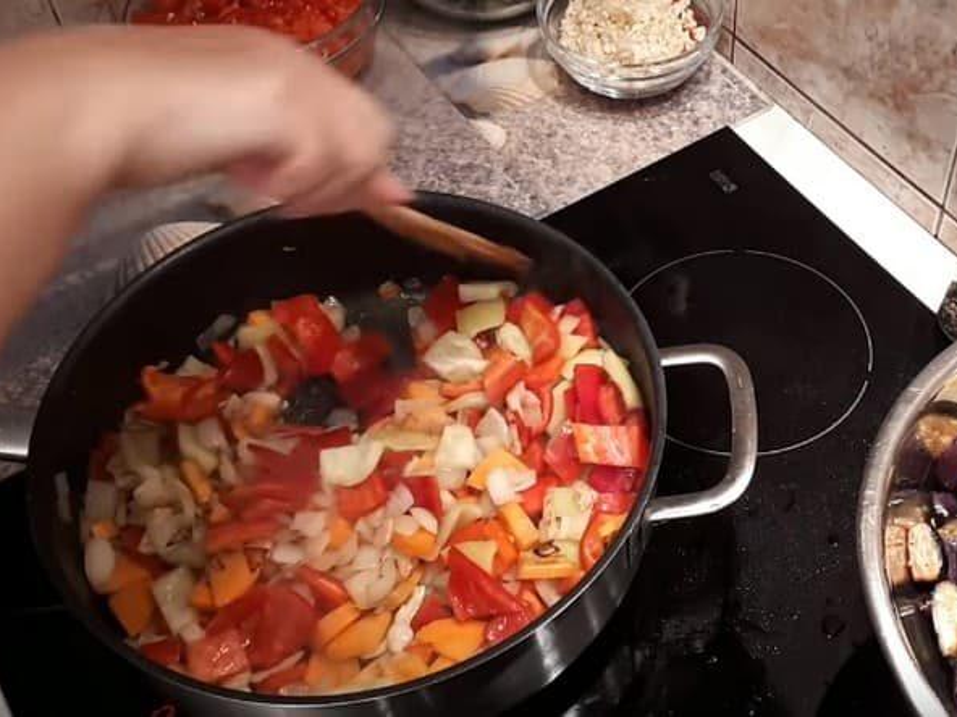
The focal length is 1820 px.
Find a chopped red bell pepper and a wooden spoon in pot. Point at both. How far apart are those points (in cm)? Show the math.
Chopped red bell pepper: at (178, 396), depth ≈ 97.9 cm
Wooden spoon in pot: at (448, 238), depth ≈ 96.2 cm
Gap across the image ≈ 16.8 cm
Depth gap = 97.9 - 96.2 = 1.7 cm
Distance = √(gap across the image² + depth gap²) = √(16.8² + 1.7²) = 16.9 cm
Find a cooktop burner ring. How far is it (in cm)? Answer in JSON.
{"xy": [826, 281], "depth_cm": 102.2}
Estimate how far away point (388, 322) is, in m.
1.042
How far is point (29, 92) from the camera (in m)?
0.650
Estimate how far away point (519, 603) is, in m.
0.872
